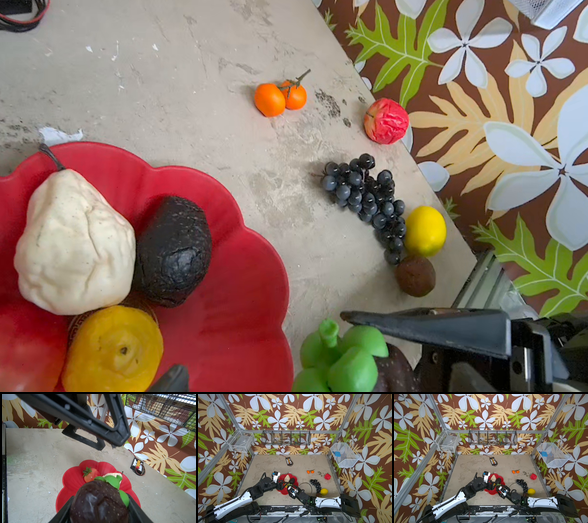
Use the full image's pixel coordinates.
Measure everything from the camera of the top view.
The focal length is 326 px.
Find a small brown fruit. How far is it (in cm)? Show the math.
Location: (415, 276)
Edge pixels: (398, 283), (434, 269)
Size in the image = sqrt((434 - 398)**2 + (283 - 269)**2) = 39 px
Actual size ~ 5.2 cm
Distance from the camera = focal length * actual size / size in the image = 326 * 5.2 / 39 = 43.5 cm
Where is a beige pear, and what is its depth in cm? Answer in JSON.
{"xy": [74, 240], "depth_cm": 19.8}
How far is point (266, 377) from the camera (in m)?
0.257
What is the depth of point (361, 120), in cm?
60.4
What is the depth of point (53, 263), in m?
0.192
